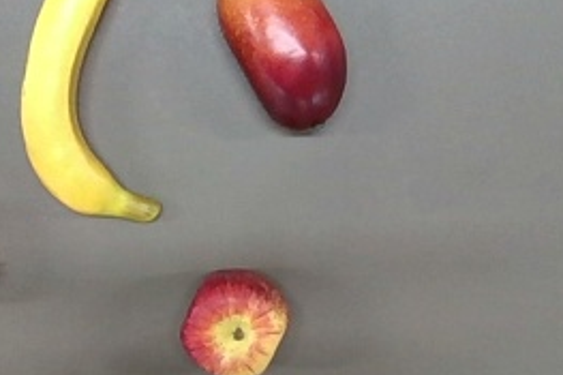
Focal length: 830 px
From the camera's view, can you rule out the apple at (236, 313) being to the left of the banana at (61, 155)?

yes

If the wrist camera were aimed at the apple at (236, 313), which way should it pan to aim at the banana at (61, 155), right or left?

left

